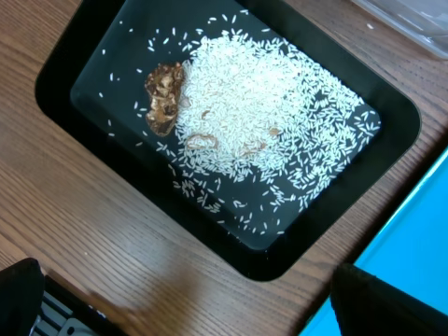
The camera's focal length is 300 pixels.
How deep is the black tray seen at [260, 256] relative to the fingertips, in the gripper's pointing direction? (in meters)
0.152 m

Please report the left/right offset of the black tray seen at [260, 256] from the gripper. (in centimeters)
right: 6.9 cm

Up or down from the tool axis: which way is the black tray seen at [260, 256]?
down

